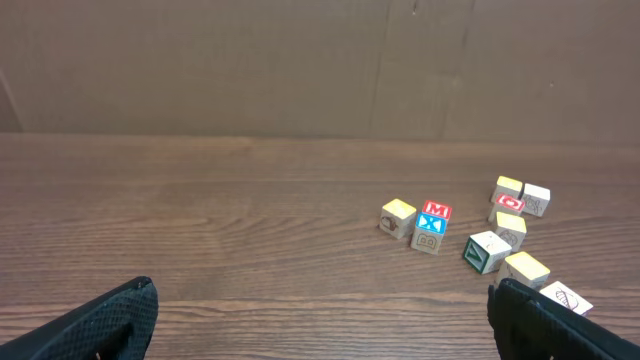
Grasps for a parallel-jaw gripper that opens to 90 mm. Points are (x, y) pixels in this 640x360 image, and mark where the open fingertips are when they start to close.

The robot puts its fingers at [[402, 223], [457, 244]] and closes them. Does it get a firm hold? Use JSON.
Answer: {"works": false, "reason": "blocked"}

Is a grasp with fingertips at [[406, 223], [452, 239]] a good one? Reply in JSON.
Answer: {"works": false, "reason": "blocked"}

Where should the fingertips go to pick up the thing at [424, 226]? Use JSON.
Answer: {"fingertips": [[416, 210], [423, 254]]}

